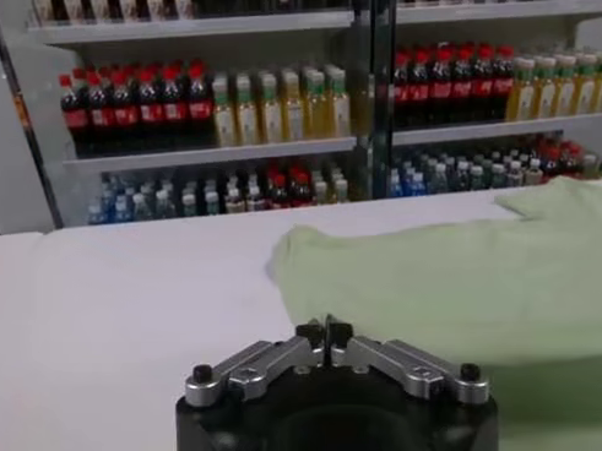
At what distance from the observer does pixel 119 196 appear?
4.397 feet

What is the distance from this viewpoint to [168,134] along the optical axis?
123.9 centimetres

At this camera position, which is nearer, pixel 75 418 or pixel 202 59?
pixel 75 418

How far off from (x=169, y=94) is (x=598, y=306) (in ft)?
3.759

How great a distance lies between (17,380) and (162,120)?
100.1cm

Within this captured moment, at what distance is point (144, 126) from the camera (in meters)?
1.212

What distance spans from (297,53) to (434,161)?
2.059 feet

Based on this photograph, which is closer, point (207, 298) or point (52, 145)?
point (207, 298)

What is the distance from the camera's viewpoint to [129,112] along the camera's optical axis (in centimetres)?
118.3

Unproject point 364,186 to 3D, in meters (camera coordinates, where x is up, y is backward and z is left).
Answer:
(0.124, -1.309, -0.205)

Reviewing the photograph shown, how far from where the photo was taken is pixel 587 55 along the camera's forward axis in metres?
1.343

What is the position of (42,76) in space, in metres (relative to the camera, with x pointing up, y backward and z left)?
(0.420, -1.134, 0.731)

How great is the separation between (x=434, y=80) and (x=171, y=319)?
3.898 feet

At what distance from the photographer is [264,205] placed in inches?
52.52

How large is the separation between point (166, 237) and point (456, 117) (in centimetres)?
113.1

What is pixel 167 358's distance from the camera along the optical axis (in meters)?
0.343

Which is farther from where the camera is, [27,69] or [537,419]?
[27,69]

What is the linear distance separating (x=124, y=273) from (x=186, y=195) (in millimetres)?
872

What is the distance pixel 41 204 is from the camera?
1835mm

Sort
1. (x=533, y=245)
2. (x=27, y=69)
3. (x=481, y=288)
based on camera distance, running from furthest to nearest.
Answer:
(x=27, y=69) → (x=533, y=245) → (x=481, y=288)

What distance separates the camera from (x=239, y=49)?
1.437 m

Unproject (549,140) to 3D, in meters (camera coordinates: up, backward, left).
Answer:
(0.326, -1.554, -0.956)

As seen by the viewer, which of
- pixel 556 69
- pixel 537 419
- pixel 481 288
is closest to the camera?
pixel 537 419
